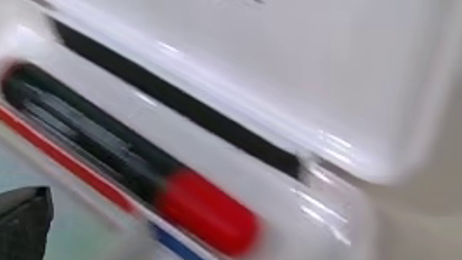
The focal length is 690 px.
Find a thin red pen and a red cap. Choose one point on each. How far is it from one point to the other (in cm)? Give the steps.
Thin red pen: at (26, 132), depth ≈ 25.0 cm
Red cap: at (202, 208), depth ≈ 22.4 cm
Difference in the image plane ≈ 7.0 cm
Depth difference = 25.0 - 22.4 = 2.6 cm
Straight-line distance = √(difference in the image plane² + depth difference²) = √(7.0² + 2.6²) = 7.5 cm
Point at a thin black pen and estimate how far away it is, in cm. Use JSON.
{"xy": [171, 99], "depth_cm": 26.5}
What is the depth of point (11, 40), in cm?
30.1
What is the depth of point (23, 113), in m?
0.26
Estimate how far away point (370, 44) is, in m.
0.21
